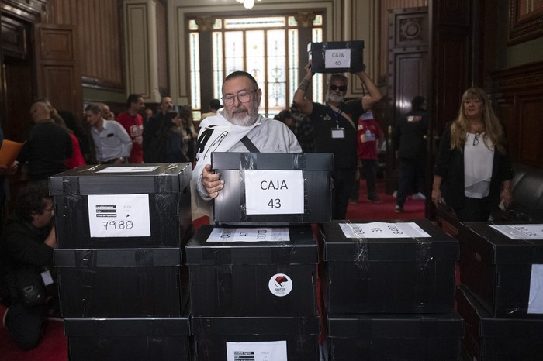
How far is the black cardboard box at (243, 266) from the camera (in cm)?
144.6
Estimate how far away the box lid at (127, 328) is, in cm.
150.0
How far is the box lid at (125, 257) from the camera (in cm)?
148.4
